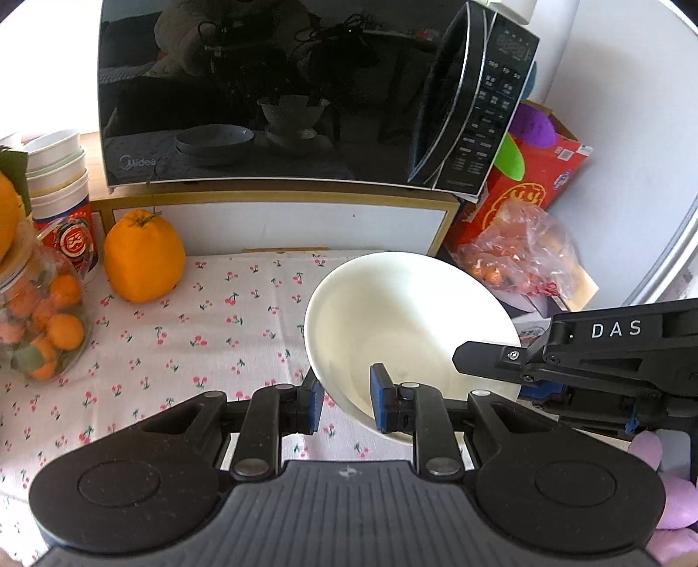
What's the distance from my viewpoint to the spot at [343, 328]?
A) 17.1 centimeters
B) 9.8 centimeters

A) 17.1 centimeters

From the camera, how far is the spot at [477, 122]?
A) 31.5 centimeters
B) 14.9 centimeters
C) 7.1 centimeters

A) 31.5 centimeters

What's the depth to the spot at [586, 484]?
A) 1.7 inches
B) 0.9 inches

A) 1.7 inches

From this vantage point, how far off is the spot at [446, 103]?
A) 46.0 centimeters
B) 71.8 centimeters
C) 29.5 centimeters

C) 29.5 centimeters

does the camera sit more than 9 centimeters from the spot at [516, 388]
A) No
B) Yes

B) Yes

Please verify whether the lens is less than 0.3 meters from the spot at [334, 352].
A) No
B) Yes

B) Yes

